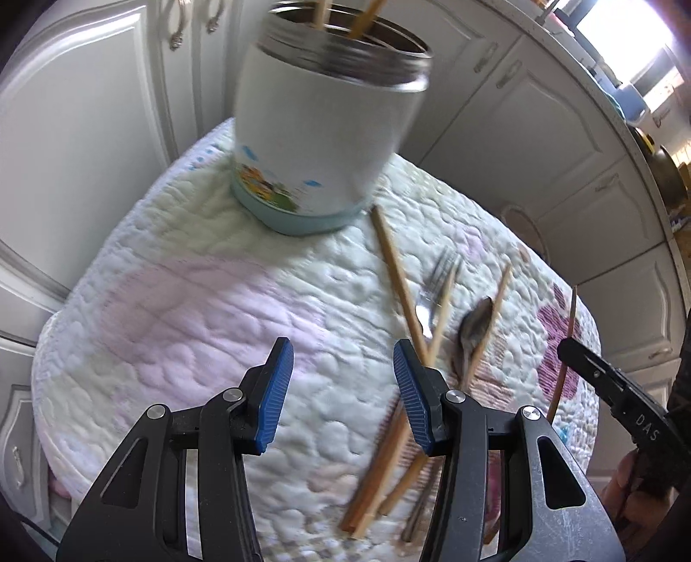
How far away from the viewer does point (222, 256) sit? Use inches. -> Its depth is about 6 in.
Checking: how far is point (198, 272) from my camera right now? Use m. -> Approximately 0.15 m.
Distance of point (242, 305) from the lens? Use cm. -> 15 cm from the camera.
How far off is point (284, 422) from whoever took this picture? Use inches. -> The depth is 5 in.
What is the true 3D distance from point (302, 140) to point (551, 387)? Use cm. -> approx 31 cm
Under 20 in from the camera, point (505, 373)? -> yes
